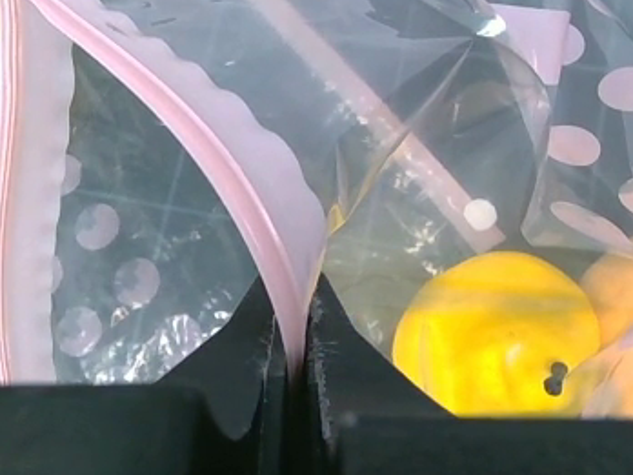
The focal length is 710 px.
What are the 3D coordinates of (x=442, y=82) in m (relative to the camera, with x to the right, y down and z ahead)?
(0.062, -0.077, 0.350)

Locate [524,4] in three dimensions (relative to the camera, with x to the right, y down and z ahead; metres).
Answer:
(0.108, -0.121, 0.365)

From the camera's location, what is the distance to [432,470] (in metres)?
0.036

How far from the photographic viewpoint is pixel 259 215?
11.5cm

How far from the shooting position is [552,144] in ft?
1.128

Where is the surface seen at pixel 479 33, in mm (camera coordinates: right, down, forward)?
(83, -104, 359)

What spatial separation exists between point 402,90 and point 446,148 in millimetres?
36

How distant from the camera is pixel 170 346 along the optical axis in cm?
35.0

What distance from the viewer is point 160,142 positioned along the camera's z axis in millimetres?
369

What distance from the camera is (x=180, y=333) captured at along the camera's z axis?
0.351m

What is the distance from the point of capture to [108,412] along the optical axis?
0.122 feet

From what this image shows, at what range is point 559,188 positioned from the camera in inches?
13.32

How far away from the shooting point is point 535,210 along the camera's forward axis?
1.101 feet
